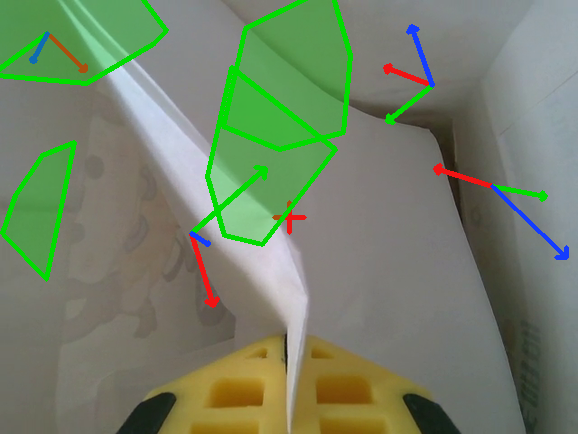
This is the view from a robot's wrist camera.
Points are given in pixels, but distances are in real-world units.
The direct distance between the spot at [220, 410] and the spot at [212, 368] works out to 1.5 cm.
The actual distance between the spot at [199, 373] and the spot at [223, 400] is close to 0.7 cm.
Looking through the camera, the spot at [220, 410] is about 5.9 cm away.
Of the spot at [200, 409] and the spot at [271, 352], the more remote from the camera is the spot at [271, 352].
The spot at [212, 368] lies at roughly 7.3 cm from the camera.
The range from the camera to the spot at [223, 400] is 7.1 cm.
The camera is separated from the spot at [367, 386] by 6.8 cm.
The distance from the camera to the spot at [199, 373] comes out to 7.1 cm.
